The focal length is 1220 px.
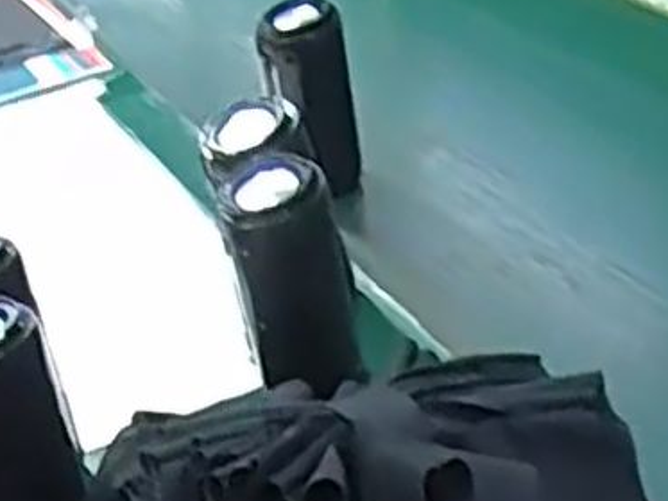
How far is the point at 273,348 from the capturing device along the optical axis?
2.188 ft

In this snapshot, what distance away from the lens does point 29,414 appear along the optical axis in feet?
1.821

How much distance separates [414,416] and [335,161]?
1.361 feet

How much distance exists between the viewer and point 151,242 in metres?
1.155

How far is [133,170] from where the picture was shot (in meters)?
1.115

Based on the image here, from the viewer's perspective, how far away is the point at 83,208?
1.100 m

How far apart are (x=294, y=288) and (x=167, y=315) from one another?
21.78 inches

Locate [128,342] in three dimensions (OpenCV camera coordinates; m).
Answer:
(-0.198, 0.089, 1.165)

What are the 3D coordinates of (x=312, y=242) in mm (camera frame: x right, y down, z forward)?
(-11, -4, 634)

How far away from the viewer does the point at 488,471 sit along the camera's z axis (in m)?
0.428

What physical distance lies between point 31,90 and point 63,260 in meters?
0.159

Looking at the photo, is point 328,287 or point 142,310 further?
point 142,310

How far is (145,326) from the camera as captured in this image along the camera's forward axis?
1.169m

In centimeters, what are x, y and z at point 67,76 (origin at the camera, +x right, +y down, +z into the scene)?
(-23.9, -15.6, 108.1)

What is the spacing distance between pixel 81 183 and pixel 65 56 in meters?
0.114

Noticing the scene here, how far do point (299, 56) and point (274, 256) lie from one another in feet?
0.787

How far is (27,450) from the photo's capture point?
0.563 m

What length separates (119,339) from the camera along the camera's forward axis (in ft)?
3.801

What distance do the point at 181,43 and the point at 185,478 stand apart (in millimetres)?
827
